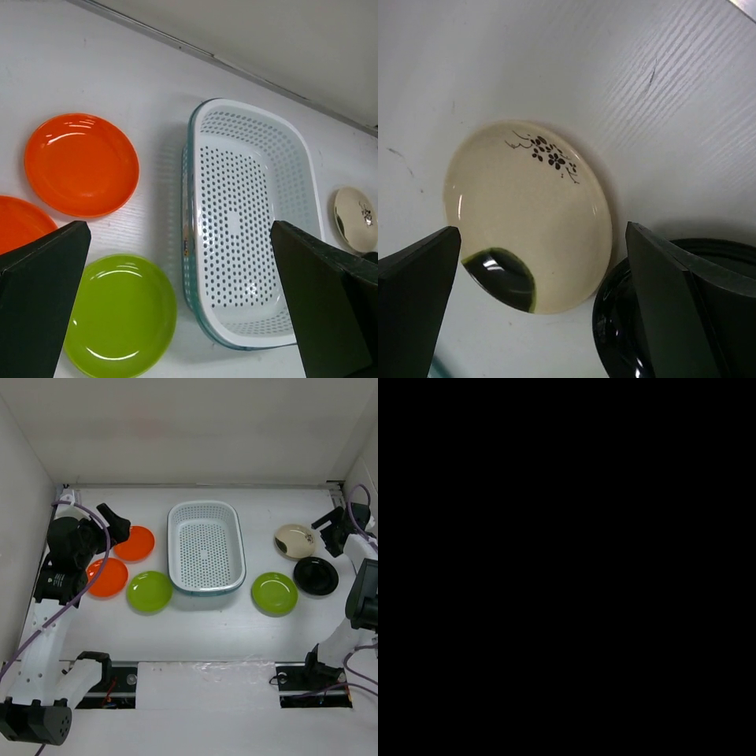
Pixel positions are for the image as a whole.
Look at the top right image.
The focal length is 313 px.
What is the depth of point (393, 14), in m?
0.269
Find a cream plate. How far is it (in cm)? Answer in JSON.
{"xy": [528, 213], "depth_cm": 24.6}
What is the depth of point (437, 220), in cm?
30.3
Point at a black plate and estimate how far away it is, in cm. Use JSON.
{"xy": [615, 331], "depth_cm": 22.0}
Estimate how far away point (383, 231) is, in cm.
35.2
